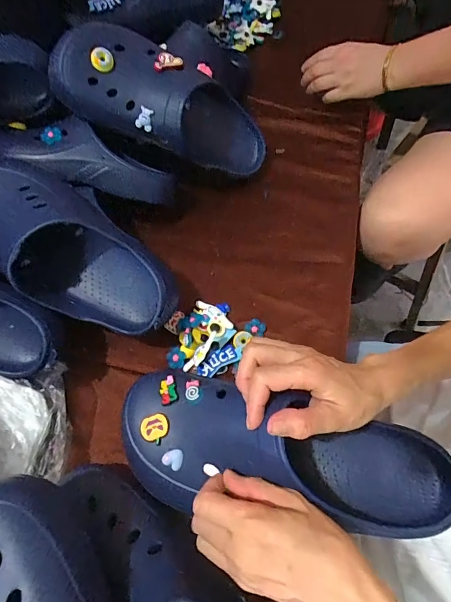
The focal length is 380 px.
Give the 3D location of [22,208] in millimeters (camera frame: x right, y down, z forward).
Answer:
(-210, -96, 395)

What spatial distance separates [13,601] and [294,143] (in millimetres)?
632

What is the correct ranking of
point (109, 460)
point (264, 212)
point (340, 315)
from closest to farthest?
point (109, 460)
point (340, 315)
point (264, 212)

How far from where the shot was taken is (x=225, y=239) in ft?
1.76

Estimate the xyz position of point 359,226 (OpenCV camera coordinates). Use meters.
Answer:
(0.194, -0.108, 0.553)

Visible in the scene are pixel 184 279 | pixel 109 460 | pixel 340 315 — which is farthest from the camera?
pixel 184 279

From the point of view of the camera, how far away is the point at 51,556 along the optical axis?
23.9cm

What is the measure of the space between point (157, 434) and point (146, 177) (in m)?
0.32

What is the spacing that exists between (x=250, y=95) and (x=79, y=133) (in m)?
0.34

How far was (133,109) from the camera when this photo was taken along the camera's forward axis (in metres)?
0.46

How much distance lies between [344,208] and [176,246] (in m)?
0.25

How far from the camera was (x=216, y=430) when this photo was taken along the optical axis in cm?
34.2

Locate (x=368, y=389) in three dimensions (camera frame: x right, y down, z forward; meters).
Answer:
(0.120, 0.074, 0.318)

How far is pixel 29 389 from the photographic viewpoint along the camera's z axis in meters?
0.39

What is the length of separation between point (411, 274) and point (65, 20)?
905mm

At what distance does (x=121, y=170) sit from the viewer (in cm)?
48.7

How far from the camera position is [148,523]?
321 mm

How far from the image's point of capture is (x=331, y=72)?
1.927 ft

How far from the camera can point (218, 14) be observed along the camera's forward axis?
2.450 feet

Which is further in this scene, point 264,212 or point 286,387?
point 264,212

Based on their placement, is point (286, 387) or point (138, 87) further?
point (138, 87)

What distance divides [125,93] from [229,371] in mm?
349

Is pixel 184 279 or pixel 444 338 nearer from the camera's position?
pixel 444 338
